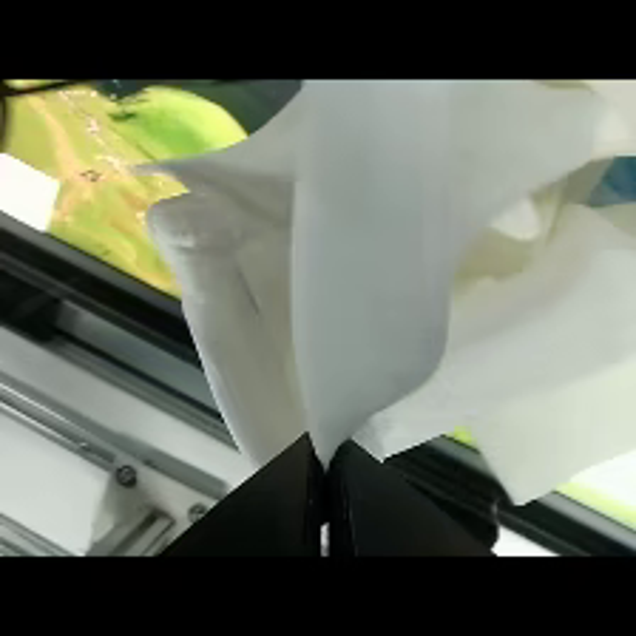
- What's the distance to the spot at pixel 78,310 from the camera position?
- approximately 530 mm
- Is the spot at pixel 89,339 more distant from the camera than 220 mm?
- yes
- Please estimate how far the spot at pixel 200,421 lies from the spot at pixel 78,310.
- approximately 135 mm
